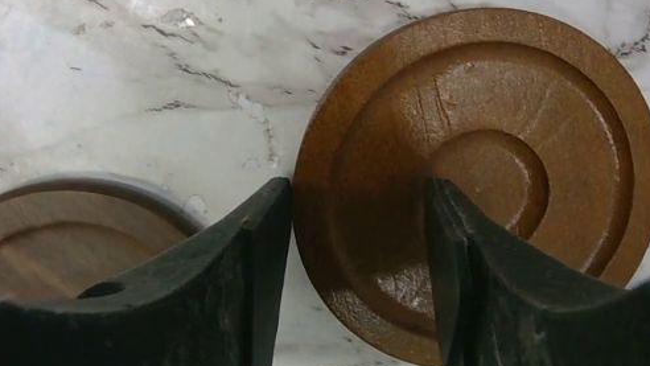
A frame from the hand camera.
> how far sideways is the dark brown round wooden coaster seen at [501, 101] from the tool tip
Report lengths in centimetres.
4.1 cm to the right
